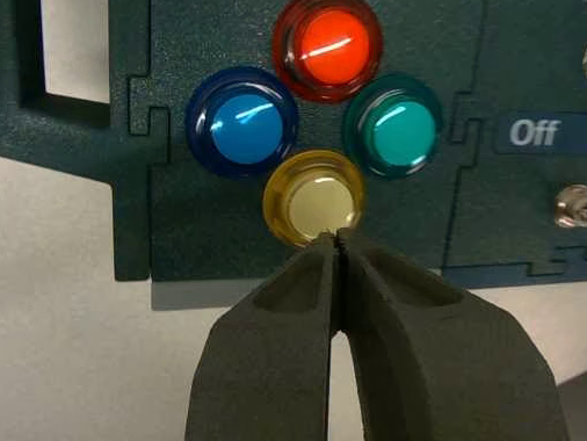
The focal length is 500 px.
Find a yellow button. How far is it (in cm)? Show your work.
Location: (311, 199)
Opposite edges: (262, 213), (363, 176)
Size in pixels = sqrt((363 - 262)^2 + (213 - 176)^2) = 108 px
Physical size: about 3.3 cm
Depth = focal length * physical size / size in pixels = 500 * 3.3 / 108 = 15.3 cm
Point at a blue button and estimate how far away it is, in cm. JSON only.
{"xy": [243, 122], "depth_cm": 13.9}
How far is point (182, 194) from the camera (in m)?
0.148
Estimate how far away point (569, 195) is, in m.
0.182
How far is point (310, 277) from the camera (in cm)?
10.4
